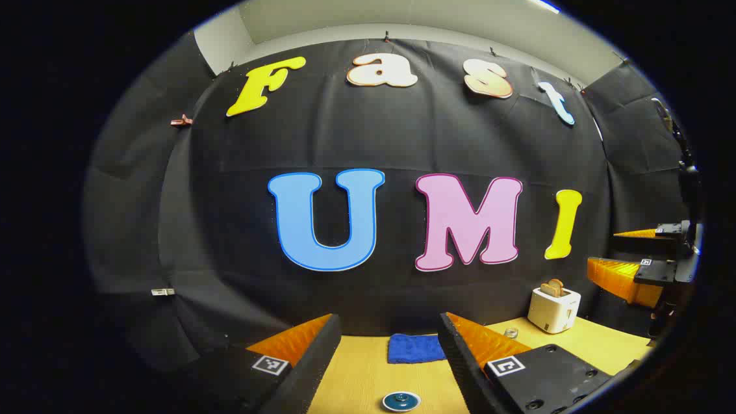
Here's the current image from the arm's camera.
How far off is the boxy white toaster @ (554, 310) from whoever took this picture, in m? 0.397
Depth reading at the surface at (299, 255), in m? 0.568
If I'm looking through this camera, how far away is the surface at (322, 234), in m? 0.575
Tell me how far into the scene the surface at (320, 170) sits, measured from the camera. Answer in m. 0.574
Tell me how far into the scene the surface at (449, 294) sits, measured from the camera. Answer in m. 0.577
